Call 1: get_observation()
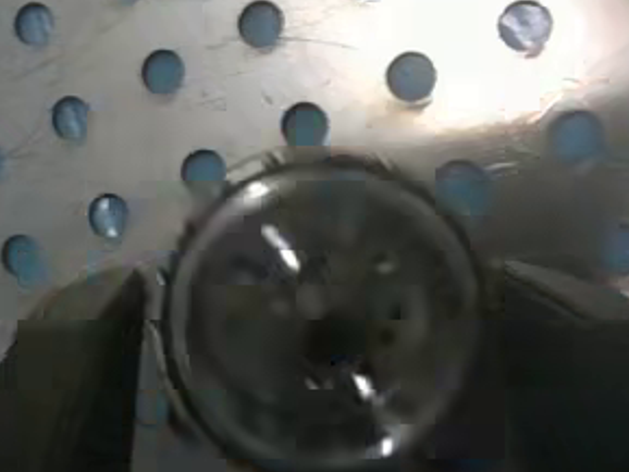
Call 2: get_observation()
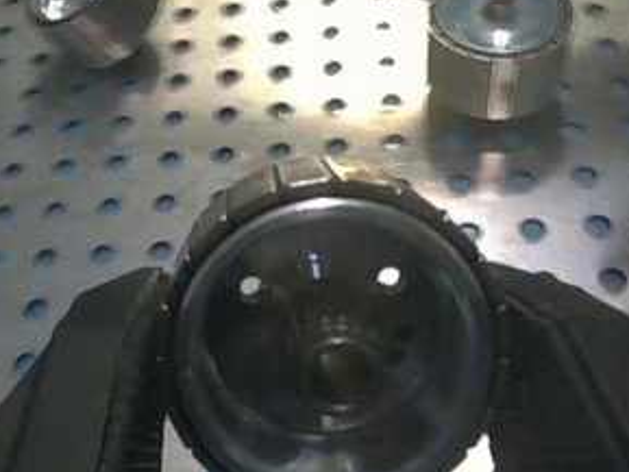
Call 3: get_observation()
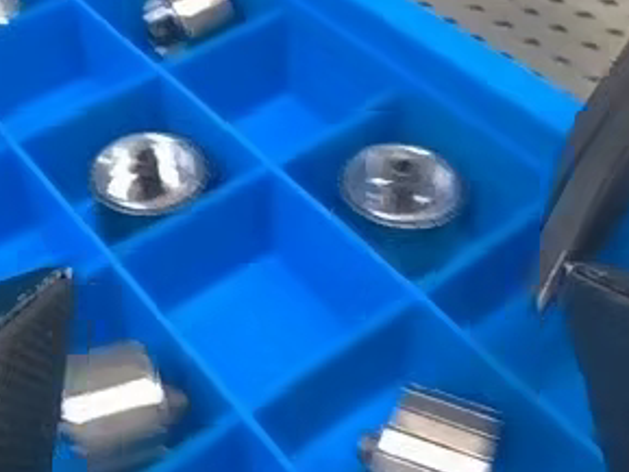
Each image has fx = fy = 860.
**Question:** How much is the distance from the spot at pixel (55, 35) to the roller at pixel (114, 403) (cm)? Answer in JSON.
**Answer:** {"estimate_cm": 16}

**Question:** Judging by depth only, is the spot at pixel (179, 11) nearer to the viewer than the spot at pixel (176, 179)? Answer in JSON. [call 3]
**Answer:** {"estimate": false}

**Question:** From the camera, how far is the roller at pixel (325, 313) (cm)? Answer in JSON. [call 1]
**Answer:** {"estimate_cm": 10}

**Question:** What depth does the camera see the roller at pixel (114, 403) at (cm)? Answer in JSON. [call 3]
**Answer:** {"estimate_cm": 19}

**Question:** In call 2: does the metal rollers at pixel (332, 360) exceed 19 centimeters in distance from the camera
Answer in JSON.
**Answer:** {"estimate": false}

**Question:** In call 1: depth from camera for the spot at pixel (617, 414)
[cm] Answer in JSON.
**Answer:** {"estimate_cm": 8}

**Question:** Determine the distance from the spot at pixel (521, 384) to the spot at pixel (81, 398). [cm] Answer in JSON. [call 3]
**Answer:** {"estimate_cm": 10}

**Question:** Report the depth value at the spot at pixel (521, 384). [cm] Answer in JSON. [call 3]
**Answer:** {"estimate_cm": 20}

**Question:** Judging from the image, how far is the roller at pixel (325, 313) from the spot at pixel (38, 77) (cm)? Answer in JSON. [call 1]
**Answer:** {"estimate_cm": 6}

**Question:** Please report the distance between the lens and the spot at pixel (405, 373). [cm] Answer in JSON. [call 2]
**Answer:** {"estimate_cm": 10}

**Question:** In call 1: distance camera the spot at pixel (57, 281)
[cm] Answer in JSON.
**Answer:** {"estimate_cm": 12}

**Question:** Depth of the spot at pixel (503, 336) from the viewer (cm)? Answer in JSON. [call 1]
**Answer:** {"estimate_cm": 11}

